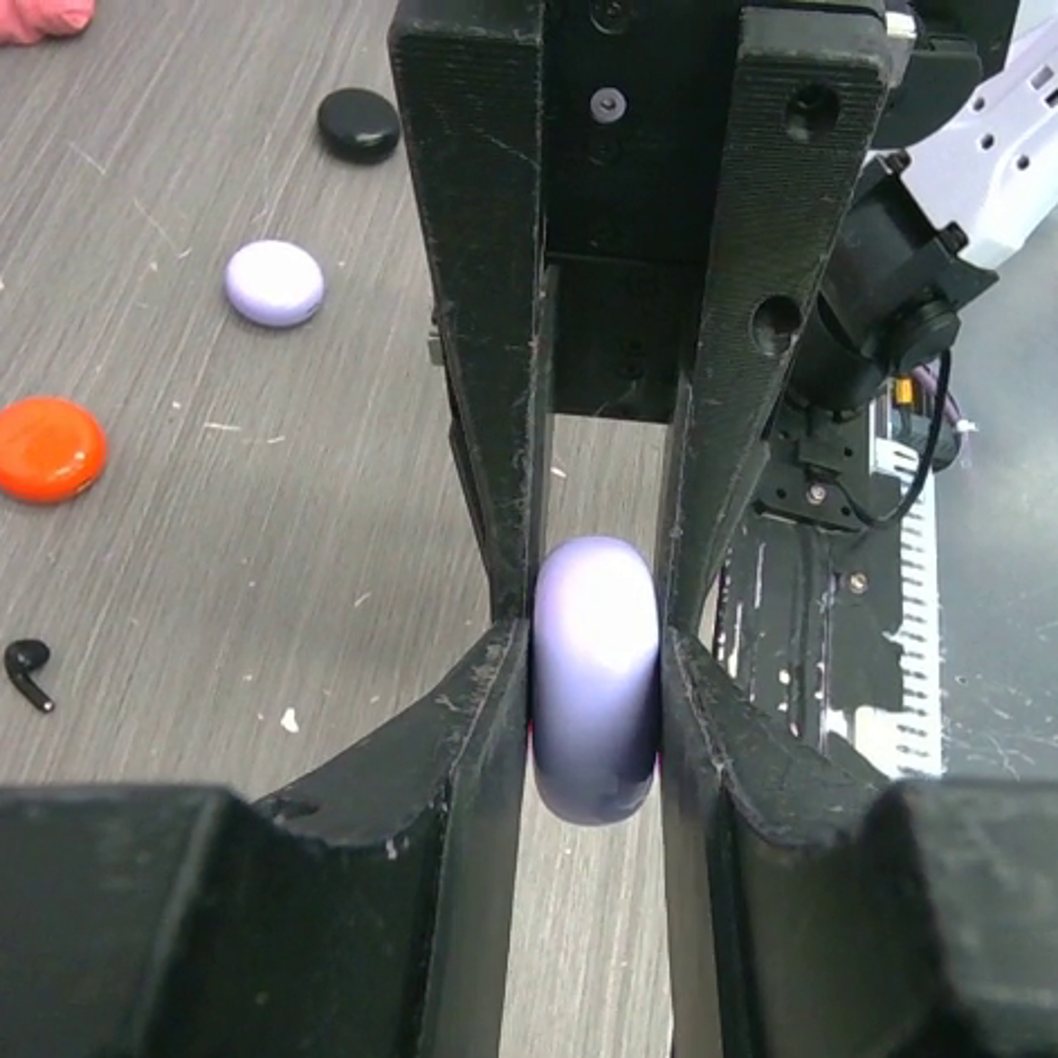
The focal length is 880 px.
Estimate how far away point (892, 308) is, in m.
0.42
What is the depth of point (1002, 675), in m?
0.49
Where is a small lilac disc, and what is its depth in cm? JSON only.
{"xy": [272, 286], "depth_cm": 45.0}
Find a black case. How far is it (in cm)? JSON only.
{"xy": [358, 124], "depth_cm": 51.4}
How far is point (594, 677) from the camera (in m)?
0.13
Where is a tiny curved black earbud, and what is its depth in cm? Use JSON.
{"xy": [25, 659], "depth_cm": 35.9}
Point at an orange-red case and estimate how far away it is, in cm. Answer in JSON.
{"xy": [46, 445], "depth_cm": 38.7}
